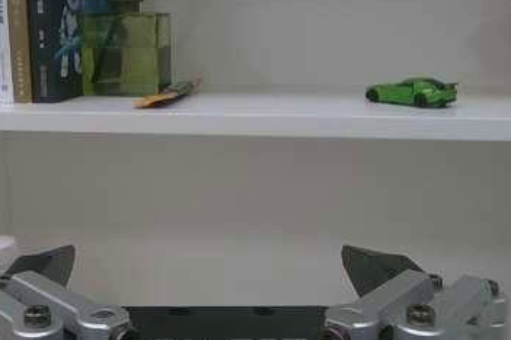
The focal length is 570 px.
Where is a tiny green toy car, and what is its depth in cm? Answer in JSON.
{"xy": [421, 92], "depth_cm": 49.5}
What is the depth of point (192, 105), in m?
0.55
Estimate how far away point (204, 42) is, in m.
0.72
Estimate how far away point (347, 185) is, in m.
0.71
